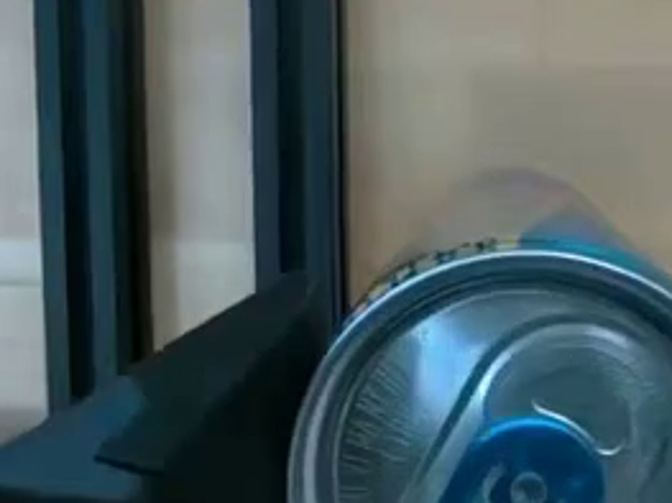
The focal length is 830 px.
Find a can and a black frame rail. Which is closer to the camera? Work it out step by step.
Can: at (537, 471), depth: about 8.2 cm
Black frame rail: at (95, 292), depth: about 21.2 cm
Compare the depths: 8.2 < 21.2
Answer: can
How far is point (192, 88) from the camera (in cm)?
21.8
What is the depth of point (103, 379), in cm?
21.3
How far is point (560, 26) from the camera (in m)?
0.218
